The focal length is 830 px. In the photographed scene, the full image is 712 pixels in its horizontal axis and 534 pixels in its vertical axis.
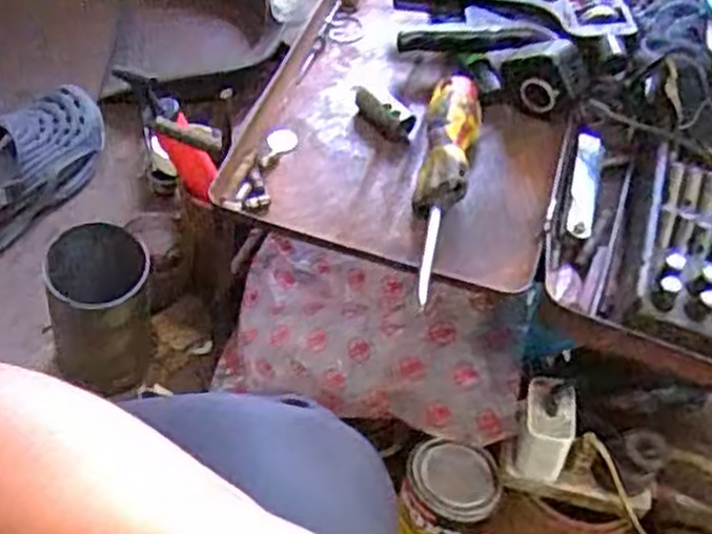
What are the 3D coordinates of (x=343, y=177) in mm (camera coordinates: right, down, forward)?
(-10, -61, 573)

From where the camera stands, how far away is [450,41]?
62.5cm

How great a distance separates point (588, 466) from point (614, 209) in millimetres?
190

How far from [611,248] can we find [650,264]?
0.159ft

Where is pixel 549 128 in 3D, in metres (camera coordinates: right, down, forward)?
(0.127, -0.094, 0.592)

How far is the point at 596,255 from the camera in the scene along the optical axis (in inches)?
21.13

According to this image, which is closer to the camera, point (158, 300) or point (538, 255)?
point (538, 255)

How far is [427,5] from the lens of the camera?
2.127 feet

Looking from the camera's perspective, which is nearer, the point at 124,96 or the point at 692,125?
the point at 692,125

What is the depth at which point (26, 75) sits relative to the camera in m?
1.088

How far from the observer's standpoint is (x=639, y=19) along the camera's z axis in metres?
0.631

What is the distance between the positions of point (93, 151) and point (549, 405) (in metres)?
0.638

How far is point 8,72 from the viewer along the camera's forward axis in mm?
1099

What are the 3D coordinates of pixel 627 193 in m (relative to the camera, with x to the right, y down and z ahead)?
(0.169, -0.048, 0.575)

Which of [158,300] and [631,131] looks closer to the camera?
[631,131]

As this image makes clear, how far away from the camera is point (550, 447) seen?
60.5 cm

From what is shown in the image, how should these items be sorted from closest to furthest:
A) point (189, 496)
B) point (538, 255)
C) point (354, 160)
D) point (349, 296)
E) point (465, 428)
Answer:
1. point (189, 496)
2. point (538, 255)
3. point (354, 160)
4. point (465, 428)
5. point (349, 296)

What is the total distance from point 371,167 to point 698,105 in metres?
0.201

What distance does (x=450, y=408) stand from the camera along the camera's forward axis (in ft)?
2.134

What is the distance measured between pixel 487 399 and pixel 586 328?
0.161 m

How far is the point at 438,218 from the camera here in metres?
0.516

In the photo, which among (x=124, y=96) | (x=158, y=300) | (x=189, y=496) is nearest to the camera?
(x=189, y=496)

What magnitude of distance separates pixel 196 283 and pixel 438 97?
371mm
